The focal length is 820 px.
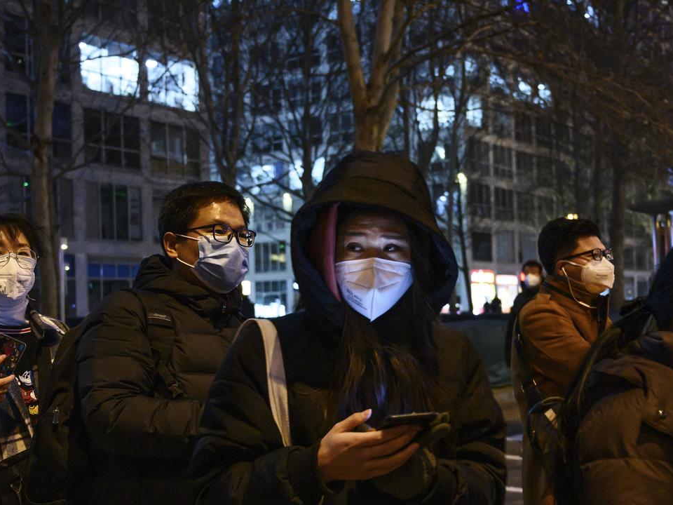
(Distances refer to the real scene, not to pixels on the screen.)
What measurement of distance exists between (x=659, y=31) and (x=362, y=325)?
14.7 meters

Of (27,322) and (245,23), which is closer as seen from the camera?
(27,322)

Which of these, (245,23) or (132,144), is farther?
(132,144)

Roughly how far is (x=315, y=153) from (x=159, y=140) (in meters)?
13.3

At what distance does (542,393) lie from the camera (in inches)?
164

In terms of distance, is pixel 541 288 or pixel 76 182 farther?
pixel 76 182

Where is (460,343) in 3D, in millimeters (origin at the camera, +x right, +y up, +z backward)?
(339, -249, -2249)

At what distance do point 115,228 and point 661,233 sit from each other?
26721 millimetres

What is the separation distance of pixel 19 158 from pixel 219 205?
30.3 metres

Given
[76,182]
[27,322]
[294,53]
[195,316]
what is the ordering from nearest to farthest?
[195,316], [27,322], [294,53], [76,182]

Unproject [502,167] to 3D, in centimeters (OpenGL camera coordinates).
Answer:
(1117, 571, -5494)

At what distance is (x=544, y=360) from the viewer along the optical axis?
4121 millimetres

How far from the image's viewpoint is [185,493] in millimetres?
2743

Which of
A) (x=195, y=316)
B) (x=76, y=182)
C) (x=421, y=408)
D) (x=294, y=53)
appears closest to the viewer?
(x=421, y=408)

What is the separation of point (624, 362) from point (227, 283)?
5.60ft

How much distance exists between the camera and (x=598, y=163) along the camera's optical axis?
953 inches

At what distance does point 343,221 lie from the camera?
2205 mm

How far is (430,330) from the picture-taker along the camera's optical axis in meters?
2.21

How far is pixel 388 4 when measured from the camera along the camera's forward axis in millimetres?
11284

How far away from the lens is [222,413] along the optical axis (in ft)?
6.57

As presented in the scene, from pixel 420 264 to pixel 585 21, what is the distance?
1106cm

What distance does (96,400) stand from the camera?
2693 mm

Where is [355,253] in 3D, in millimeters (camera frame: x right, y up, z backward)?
(49, -3, -2177)
